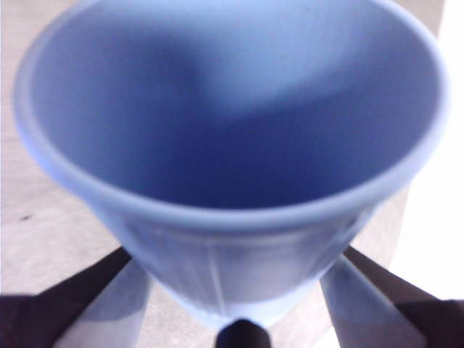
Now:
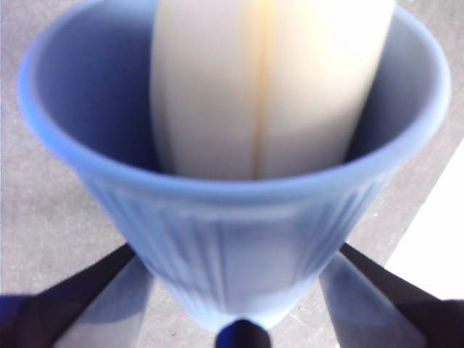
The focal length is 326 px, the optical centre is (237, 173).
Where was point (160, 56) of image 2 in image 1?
out of view
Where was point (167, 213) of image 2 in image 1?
moved
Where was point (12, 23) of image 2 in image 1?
out of view
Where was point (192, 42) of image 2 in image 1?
out of view
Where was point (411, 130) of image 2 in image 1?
moved
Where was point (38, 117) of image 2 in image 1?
moved
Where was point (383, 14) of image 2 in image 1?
out of view
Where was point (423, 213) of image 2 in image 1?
[448, 43]
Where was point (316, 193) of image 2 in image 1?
moved
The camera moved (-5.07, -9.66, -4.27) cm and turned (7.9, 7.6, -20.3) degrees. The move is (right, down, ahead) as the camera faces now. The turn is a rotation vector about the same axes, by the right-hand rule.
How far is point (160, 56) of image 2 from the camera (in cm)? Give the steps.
In image 1: out of view, so can't triangulate
Estimated depth ≈ 9.1 cm
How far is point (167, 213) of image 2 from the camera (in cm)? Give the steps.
In image 1: it moved, so can't triangulate
Estimated depth ≈ 6.2 cm
